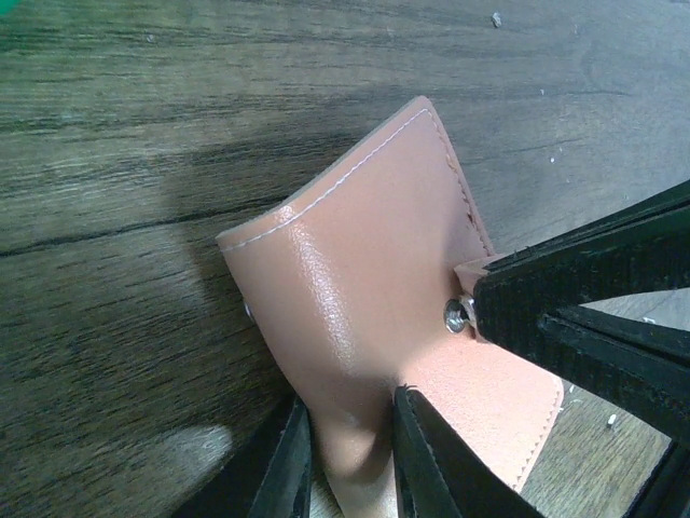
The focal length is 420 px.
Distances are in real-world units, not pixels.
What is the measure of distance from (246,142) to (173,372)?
5.1 centimetres

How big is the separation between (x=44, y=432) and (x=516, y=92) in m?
0.17

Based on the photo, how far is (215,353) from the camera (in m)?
0.09

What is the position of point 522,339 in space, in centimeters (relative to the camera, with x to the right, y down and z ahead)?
(3.8, 1.7, 9.3)

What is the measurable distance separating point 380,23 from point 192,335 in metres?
0.10

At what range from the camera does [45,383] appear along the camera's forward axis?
0.231ft

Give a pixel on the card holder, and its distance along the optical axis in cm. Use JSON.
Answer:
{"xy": [356, 270], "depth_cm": 8.9}

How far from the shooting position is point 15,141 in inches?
2.73

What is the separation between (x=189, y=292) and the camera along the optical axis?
8.5 cm

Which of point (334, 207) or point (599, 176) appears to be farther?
point (599, 176)

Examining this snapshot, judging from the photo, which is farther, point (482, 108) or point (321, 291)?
point (482, 108)

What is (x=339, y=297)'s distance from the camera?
0.09m

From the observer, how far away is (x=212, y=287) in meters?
0.09

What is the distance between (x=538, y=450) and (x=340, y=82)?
5.48 inches

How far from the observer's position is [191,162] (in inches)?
3.39

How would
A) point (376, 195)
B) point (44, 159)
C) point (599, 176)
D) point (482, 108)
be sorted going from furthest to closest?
point (599, 176), point (482, 108), point (376, 195), point (44, 159)

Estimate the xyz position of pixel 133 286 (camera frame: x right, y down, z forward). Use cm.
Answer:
(-4.1, 0.4, 7.9)

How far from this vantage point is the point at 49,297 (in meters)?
0.07
